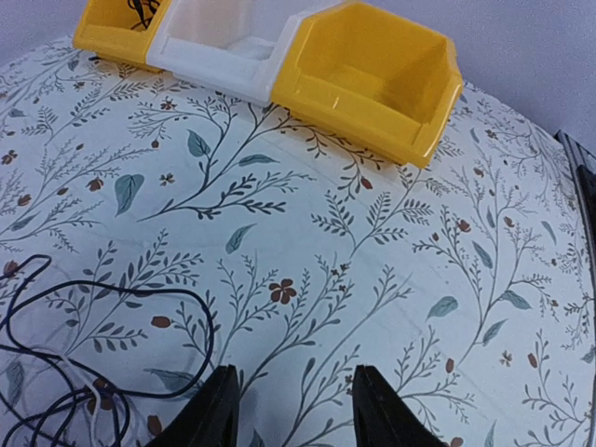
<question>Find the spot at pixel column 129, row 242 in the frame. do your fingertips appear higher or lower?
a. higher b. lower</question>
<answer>b.</answer>
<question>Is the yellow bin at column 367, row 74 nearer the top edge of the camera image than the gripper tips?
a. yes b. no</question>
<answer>a.</answer>
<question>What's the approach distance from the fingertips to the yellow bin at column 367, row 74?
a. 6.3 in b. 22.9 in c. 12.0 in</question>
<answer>c.</answer>
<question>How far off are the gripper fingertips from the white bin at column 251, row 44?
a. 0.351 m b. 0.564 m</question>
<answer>a.</answer>
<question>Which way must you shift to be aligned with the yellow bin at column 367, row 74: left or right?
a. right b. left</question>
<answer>a.</answer>
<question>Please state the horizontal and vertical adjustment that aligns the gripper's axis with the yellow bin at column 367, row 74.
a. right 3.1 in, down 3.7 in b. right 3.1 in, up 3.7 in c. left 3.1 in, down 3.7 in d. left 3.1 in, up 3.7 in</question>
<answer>b.</answer>
